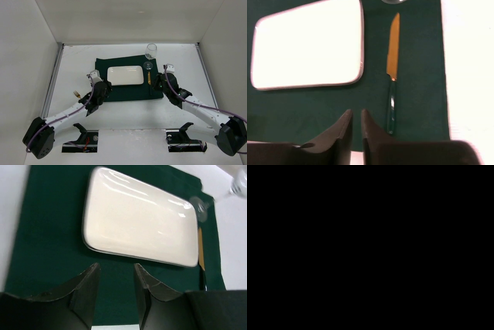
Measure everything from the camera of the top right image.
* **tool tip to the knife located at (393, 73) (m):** 0.137
